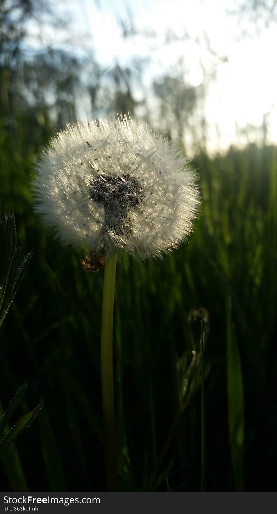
the white dandelion seed z distance from camera: 6.6 in
the green stem at (109, 373) z distance from camera: 6.3 in
the dark seed core at (116, 198) z distance from camera: 6.7 in
point (58, 144) z distance from camera: 6.9 in
point (107, 215) z distance from camera: 6.7 in
